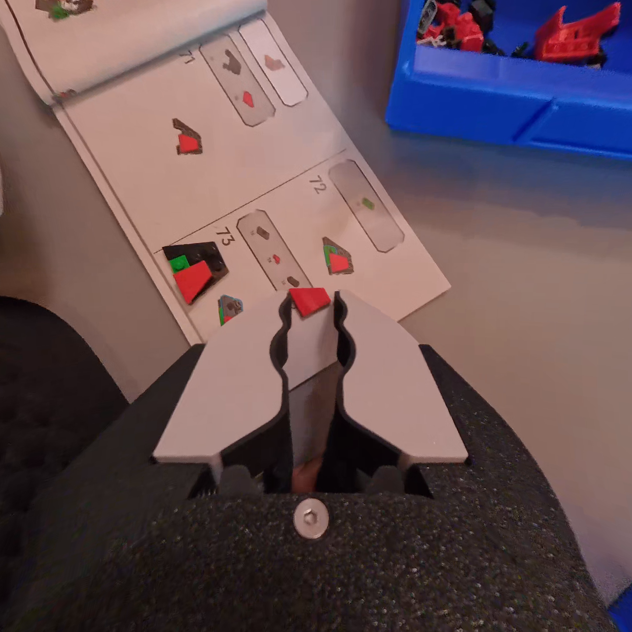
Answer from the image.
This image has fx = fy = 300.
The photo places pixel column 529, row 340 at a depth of 155 millimeters.
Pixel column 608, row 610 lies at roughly 140 millimeters from the camera.
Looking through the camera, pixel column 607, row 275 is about 163 millimeters away.
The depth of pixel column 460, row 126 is 137 millimeters.
